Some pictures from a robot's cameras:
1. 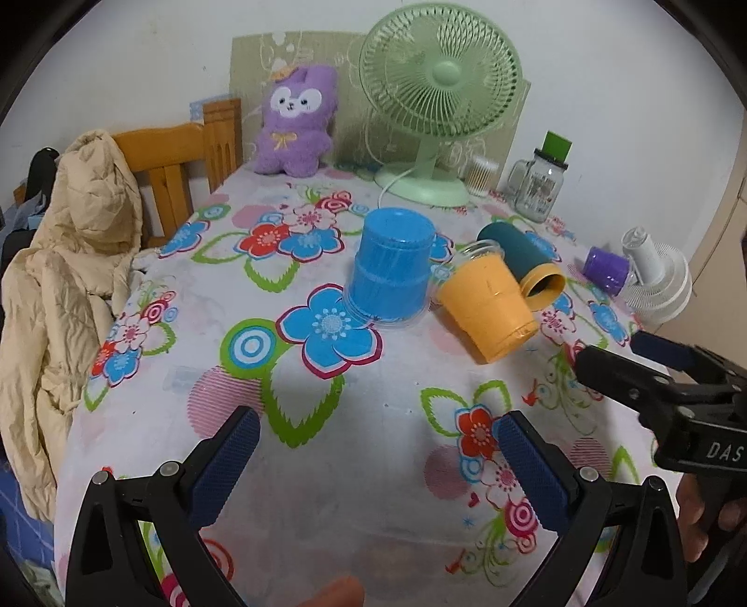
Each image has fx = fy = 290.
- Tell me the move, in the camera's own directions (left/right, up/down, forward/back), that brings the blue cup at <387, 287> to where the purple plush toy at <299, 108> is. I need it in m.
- Left 0.135 m / up 0.330 m / forward 0.147 m.
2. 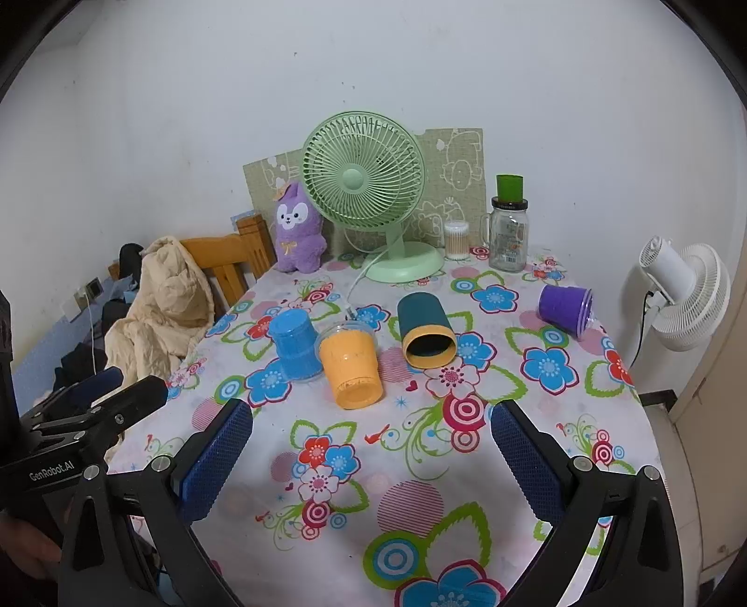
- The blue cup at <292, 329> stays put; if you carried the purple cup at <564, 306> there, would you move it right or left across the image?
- Left.
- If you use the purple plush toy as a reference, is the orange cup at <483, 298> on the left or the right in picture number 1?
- Right.
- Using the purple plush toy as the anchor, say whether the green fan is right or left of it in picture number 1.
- Right.
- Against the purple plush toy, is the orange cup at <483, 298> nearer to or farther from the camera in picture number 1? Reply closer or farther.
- Closer.
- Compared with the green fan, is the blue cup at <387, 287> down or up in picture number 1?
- Down.
